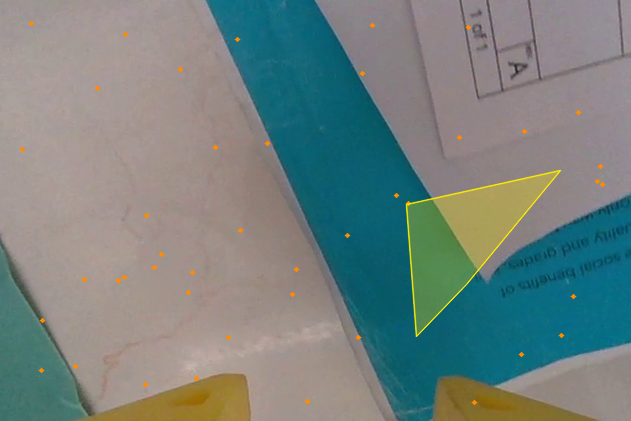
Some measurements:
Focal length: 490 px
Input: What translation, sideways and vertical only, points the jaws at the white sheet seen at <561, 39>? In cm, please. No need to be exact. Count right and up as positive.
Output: (4, 6)
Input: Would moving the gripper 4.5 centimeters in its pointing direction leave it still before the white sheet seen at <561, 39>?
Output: No.
